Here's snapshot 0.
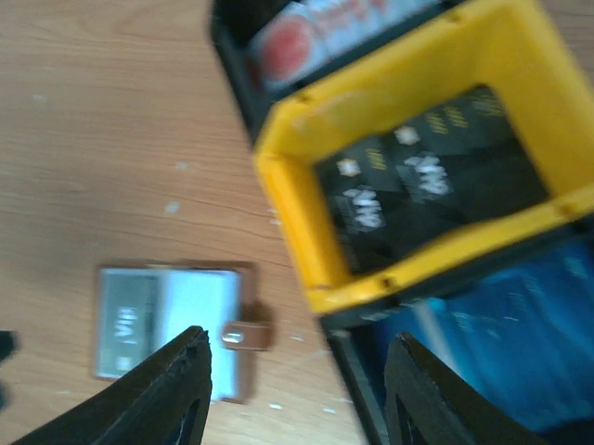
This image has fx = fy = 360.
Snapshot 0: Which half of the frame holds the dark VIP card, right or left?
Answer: right
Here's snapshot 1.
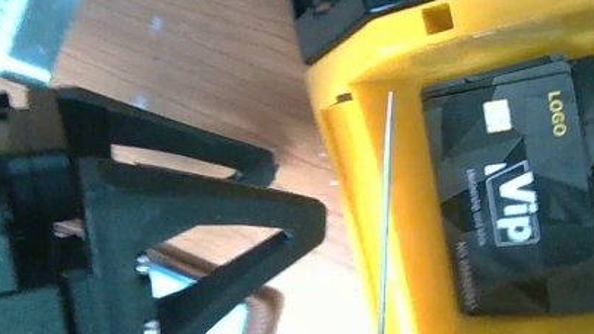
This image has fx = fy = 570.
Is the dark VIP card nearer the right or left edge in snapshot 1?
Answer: right
